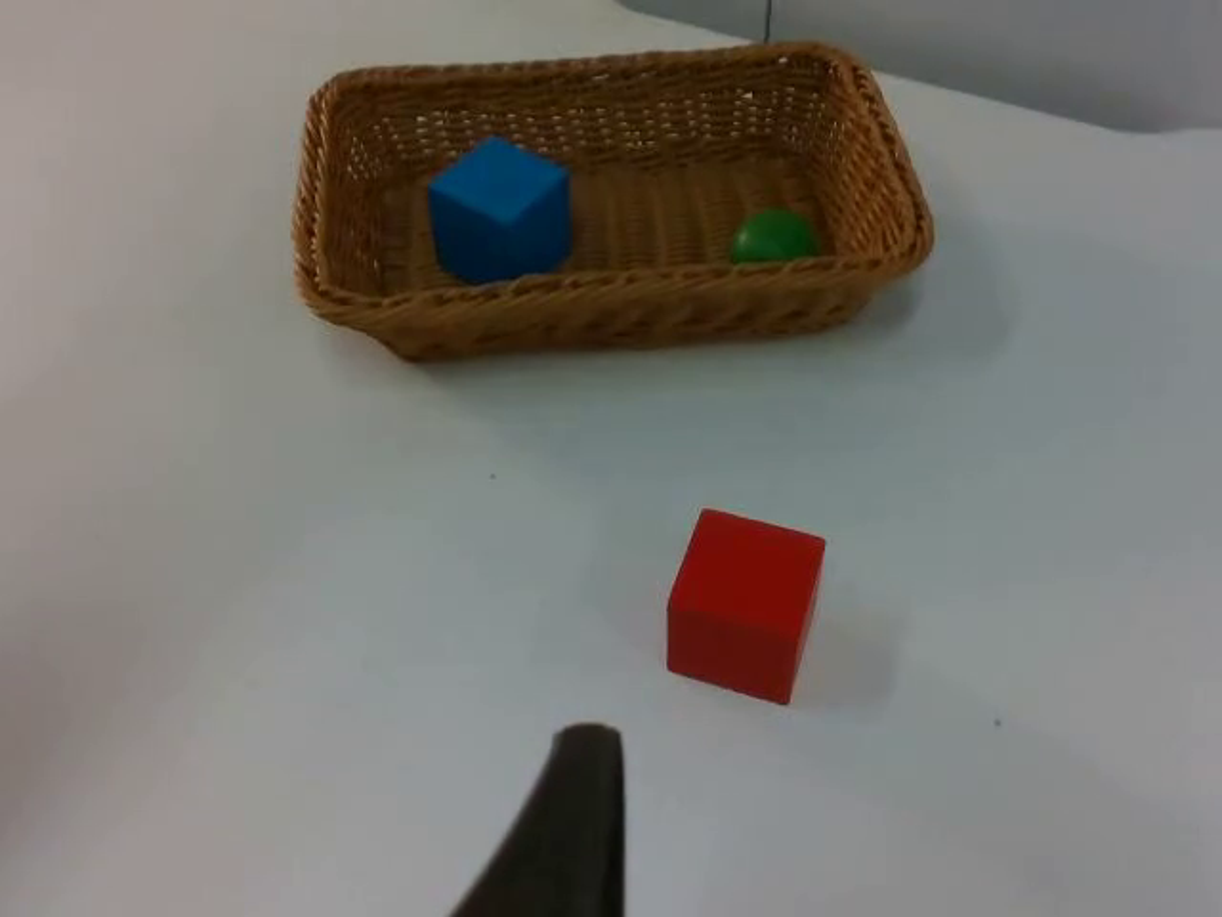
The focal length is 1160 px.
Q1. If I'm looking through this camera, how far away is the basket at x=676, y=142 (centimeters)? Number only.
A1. 65.1

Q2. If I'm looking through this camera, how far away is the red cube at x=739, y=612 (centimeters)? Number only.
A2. 41.3

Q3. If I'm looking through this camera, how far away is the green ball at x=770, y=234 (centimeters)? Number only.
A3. 55.8

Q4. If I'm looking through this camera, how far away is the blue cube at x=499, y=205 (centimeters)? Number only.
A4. 54.5

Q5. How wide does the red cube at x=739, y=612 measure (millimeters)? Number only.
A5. 51

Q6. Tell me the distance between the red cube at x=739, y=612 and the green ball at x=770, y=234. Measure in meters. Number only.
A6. 0.223

